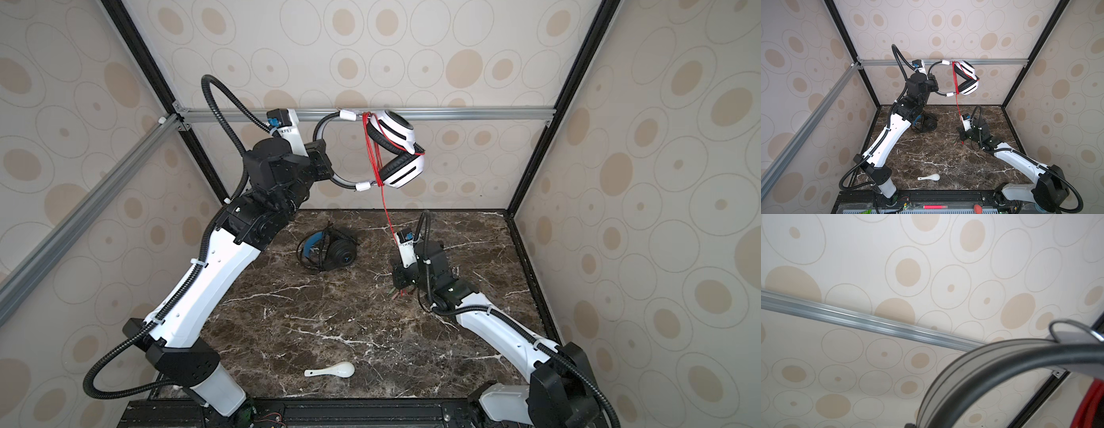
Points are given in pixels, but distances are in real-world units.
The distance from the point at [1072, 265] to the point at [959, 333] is 0.340 meters.
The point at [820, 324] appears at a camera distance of 0.394 meters.
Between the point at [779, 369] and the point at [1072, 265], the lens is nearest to the point at [779, 369].
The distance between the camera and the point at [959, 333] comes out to 0.505 meters.
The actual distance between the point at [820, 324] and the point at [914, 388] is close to 0.338 meters.
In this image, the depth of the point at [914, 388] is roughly 0.559 meters.
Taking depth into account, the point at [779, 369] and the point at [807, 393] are 0.099 meters apart.
